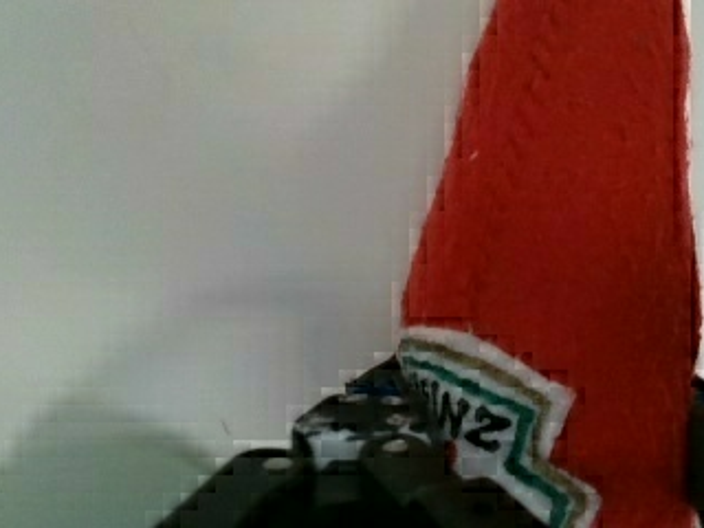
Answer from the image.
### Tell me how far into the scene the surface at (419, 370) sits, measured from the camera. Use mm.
approx. 135 millimeters

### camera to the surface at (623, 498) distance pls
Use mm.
approx. 125 millimeters

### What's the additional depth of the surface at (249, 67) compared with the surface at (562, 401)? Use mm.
approx. 47 millimeters

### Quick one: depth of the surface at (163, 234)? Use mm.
approx. 170 millimeters

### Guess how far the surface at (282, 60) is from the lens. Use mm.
approx. 175 millimeters

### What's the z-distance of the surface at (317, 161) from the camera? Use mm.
approx. 172 millimeters

